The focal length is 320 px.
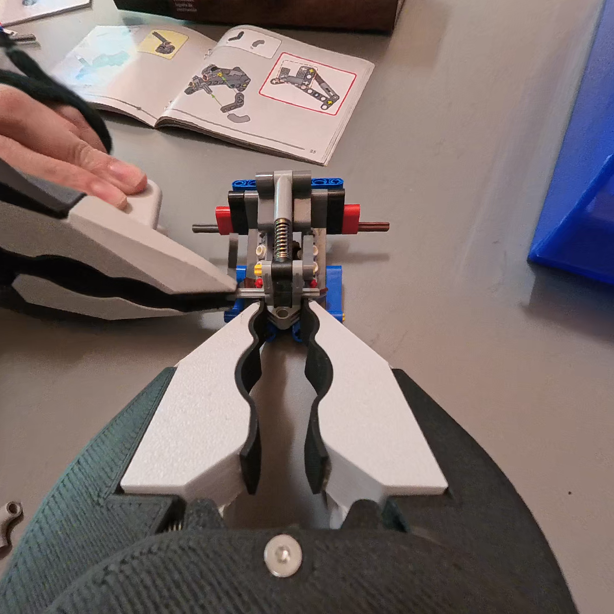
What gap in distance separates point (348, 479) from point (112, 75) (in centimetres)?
33.7

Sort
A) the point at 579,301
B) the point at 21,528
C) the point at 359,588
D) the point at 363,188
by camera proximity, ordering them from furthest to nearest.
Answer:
the point at 363,188
the point at 579,301
the point at 21,528
the point at 359,588

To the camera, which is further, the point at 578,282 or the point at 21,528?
the point at 578,282

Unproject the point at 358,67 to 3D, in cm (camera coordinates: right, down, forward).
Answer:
(3.6, -17.2, 25.4)

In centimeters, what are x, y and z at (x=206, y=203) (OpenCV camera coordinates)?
(-6.6, -6.5, 20.9)

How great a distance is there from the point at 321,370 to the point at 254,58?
0.845 ft

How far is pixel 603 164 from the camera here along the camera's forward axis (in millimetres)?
115

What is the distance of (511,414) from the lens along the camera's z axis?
0.14 metres

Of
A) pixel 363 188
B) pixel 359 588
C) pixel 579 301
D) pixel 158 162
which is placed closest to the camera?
pixel 359 588

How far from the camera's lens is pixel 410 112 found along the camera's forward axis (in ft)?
0.77

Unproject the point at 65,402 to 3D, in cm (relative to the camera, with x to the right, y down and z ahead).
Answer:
(-12.7, 5.1, 15.3)

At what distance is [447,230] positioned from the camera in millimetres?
190

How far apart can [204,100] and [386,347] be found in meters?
0.21

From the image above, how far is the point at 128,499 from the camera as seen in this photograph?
0.180ft

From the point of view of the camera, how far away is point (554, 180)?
0.628 feet

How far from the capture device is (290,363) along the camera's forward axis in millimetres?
159

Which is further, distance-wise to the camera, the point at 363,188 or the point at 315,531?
the point at 363,188

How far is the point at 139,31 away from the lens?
0.29 m

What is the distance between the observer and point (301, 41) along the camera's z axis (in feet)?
0.91

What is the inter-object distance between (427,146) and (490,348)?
0.445 feet

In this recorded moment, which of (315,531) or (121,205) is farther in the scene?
(121,205)

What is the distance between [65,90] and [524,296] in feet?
0.83

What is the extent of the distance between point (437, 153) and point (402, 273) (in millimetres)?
91
